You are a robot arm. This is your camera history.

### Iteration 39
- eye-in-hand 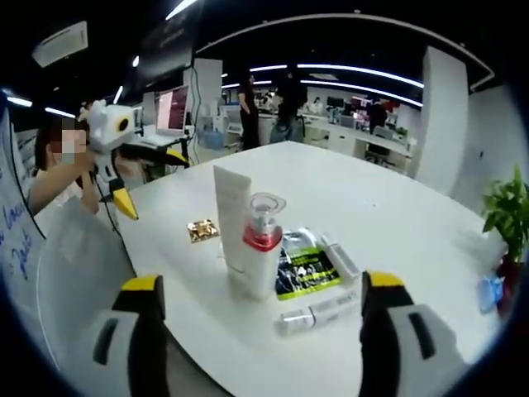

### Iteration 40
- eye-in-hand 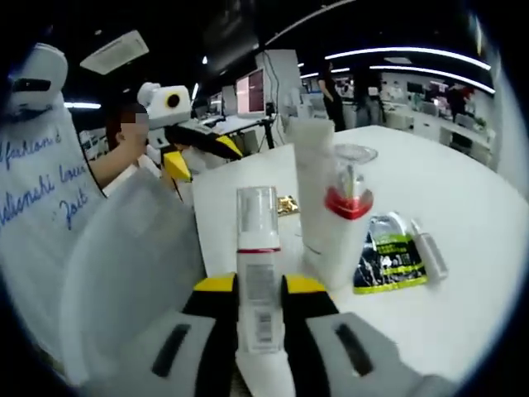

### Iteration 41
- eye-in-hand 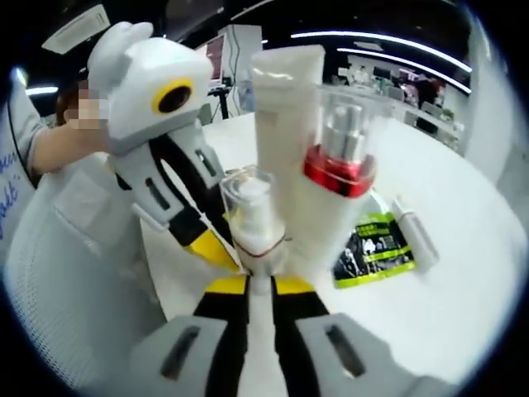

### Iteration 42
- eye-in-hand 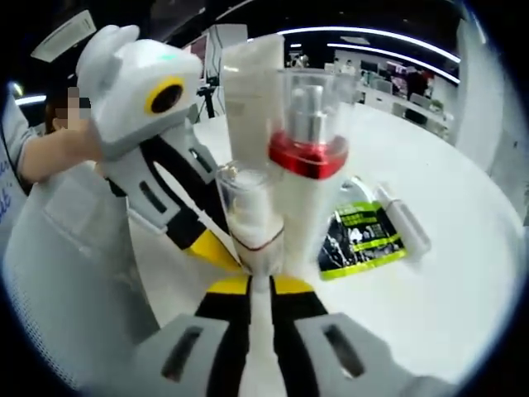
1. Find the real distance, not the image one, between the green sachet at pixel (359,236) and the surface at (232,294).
Roughly 0.163m
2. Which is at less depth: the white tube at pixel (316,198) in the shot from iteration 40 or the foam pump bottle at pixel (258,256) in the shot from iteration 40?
The foam pump bottle
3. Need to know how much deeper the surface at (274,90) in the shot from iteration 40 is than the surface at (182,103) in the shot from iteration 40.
Roughly 3.787m
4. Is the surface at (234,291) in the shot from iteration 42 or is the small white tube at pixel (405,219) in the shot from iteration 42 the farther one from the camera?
The small white tube at pixel (405,219) in the shot from iteration 42
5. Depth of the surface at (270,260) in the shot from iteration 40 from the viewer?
Roughly 0.100m
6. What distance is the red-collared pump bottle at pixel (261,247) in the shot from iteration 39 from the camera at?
Roughly 0.175m
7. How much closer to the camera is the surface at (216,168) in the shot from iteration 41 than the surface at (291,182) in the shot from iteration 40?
0.299m
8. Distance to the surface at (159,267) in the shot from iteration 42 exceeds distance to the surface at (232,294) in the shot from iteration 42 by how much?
Roughly 0.087m
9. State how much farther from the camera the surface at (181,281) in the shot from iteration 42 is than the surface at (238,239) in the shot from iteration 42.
Roughly 0.056m
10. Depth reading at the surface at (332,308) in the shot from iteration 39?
Roughly 0.188m
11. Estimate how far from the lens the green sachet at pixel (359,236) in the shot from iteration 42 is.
Roughly 0.178m
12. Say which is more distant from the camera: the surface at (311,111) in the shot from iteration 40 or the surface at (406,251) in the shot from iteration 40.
The surface at (311,111) in the shot from iteration 40
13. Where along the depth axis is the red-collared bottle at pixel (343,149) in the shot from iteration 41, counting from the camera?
Roughly 0.073m
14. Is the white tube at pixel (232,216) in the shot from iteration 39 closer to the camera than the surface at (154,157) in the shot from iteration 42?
No
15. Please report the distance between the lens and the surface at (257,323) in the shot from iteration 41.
Roughly 0.127m
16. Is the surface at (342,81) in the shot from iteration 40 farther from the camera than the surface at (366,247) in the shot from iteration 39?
Yes
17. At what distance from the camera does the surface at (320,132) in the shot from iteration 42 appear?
Roughly 0.072m
